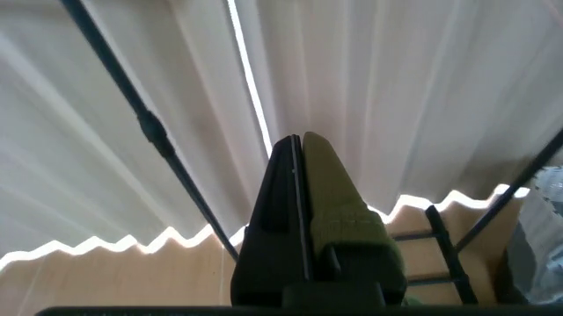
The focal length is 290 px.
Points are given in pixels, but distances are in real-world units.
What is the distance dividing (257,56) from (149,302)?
40.99 inches

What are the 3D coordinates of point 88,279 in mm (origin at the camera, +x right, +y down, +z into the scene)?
(-797, 517, 1181)

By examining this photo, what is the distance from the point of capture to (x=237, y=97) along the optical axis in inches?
25.19

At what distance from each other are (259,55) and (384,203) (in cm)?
78.7

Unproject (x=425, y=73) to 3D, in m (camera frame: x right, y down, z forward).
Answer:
(0.314, -0.179, 0.611)

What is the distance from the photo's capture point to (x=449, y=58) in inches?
23.82

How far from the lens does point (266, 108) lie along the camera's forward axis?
2.156 feet

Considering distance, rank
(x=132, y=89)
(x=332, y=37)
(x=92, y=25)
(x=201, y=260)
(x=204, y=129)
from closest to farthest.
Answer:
(x=92, y=25) < (x=132, y=89) < (x=332, y=37) < (x=204, y=129) < (x=201, y=260)

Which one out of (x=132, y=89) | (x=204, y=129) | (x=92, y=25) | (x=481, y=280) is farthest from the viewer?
(x=481, y=280)

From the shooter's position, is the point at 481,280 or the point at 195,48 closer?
the point at 195,48

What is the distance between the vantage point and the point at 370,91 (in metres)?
0.697

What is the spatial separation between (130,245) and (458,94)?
1337 millimetres

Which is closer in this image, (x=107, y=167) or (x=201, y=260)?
(x=107, y=167)

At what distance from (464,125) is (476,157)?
0.194 metres

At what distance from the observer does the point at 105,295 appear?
44.54 inches

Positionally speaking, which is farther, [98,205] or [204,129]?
[98,205]

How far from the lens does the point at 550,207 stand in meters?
0.650

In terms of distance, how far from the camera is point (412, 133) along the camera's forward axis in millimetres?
754

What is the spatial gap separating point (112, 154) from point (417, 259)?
1053 millimetres

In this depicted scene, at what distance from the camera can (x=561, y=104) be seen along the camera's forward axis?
0.724m

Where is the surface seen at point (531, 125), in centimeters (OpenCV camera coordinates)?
(69.9, -8.7, 78.4)

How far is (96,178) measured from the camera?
35.13 inches

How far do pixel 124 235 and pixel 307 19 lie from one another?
1.134m
